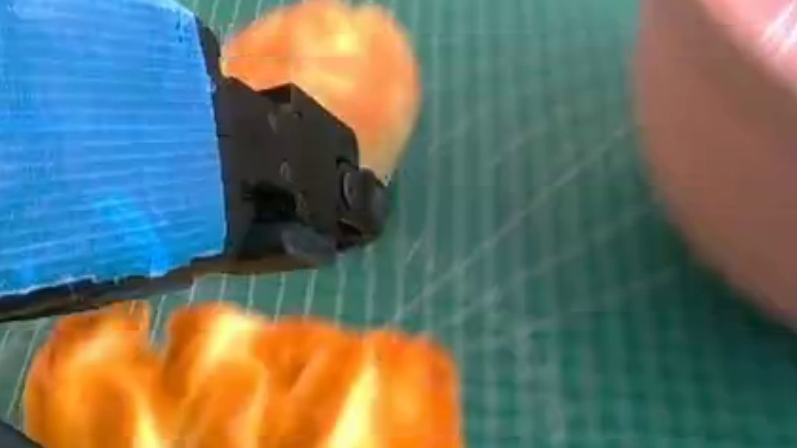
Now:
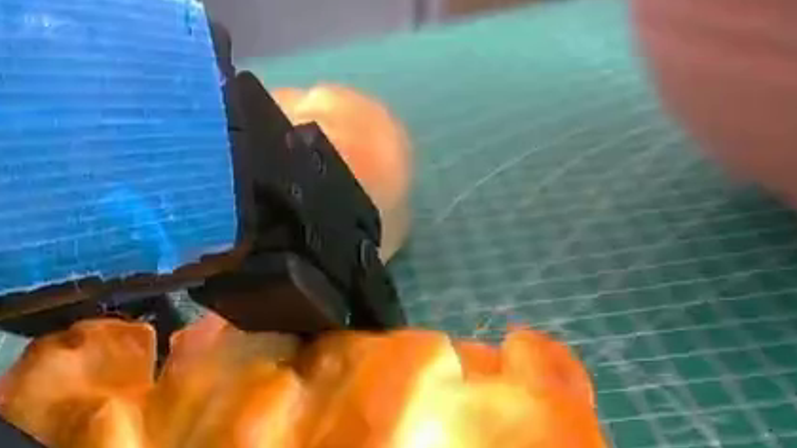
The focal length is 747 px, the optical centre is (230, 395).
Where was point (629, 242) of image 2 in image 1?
[574, 224]
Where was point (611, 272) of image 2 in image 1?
[549, 254]
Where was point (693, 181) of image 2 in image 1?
[650, 168]
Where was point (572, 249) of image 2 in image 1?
[527, 219]
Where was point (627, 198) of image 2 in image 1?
[591, 172]
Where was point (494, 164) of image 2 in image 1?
[496, 93]
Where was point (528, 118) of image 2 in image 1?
[545, 39]
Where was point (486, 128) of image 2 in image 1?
[504, 39]
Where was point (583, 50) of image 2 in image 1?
out of view
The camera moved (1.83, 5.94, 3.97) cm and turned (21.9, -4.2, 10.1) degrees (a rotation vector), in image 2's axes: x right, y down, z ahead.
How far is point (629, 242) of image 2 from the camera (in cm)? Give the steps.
Match in image 1: (574, 224)
Lens distortion: small
With the camera's turn undone = (574, 224) rotated by (-21.9, 4.2, -10.1) degrees = (621, 448)
Shift in y = 448 - 242 = 206 px
Pixels from centre = 448 - 395 = 53 px
Depth = (focal length × move down - pixels from centre × move ahead) / shift = (747 × 5.94 - 53 × 3.97) / 206 = (4437.18 - 210.41) / 206 = 4226.77 / 206 = 20.5 cm
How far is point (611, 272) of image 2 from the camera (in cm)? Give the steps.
Match in image 1: (549, 254)
Lens distortion: small
With the camera's turn undone = (549, 254) rotated by (-21.9, 4.2, -10.1) degrees = (606, 481)
Shift in y = 481 - 272 = 209 px
Pixels from centre = 481 - 395 = 86 px
Depth = (focal length × move down - pixels from centre × move ahead) / shift = (747 × 5.94 - 86 × 3.97) / 209 = (4437.18 - 341.42) / 209 = 4095.76 / 209 = 19.6 cm
